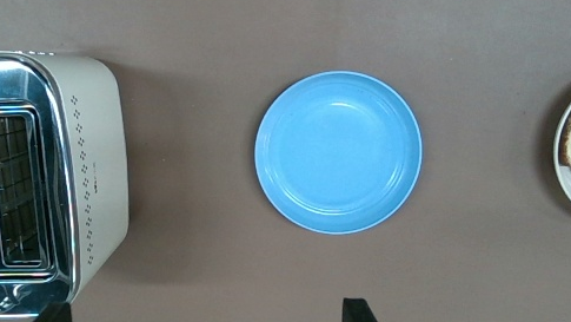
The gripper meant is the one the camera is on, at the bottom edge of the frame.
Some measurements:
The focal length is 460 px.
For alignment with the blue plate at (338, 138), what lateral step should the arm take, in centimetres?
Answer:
Maybe 13.1 cm right.
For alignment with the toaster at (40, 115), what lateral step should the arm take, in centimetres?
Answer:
Maybe 16.3 cm left.
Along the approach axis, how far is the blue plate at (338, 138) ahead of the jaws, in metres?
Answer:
0.398 m from the fingertips.
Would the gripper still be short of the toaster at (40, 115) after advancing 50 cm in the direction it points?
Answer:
No
